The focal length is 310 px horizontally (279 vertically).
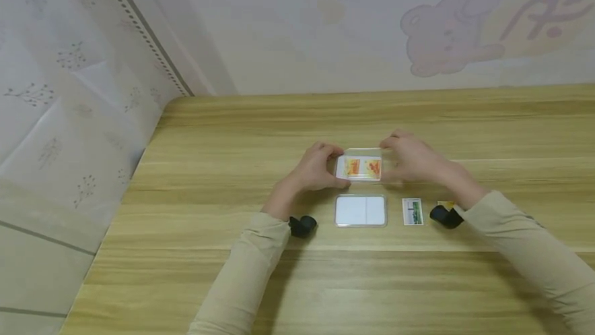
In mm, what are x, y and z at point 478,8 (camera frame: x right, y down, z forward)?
(263, -260, 422)

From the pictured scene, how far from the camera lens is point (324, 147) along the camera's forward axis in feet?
1.70

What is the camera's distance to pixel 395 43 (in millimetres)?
491

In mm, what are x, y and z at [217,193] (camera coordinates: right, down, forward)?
(-132, 48, 561)

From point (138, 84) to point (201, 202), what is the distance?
257 millimetres

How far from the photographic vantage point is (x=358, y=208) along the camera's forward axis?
49.1 centimetres

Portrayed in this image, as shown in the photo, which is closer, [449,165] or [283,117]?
[449,165]

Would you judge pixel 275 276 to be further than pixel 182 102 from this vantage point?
No

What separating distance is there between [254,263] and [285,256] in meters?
0.10

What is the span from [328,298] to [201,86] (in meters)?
0.50

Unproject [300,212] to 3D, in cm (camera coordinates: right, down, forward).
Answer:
(0.6, 7.9, 51.0)

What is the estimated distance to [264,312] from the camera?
1.467 ft

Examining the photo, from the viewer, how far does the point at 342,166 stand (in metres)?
0.54

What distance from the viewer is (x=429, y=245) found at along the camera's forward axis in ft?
1.45

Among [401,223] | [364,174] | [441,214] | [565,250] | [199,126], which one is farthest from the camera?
[199,126]

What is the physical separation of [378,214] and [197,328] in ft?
0.93

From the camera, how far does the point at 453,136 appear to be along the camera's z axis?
53.3cm

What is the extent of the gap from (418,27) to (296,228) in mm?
387

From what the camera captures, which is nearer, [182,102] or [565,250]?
[565,250]

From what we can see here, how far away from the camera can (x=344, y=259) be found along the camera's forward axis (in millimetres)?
459

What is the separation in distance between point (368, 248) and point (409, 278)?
2.94 inches

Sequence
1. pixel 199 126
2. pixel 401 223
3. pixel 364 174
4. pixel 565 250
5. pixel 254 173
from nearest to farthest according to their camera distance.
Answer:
pixel 565 250 < pixel 401 223 < pixel 364 174 < pixel 254 173 < pixel 199 126

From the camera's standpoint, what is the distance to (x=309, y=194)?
0.53m
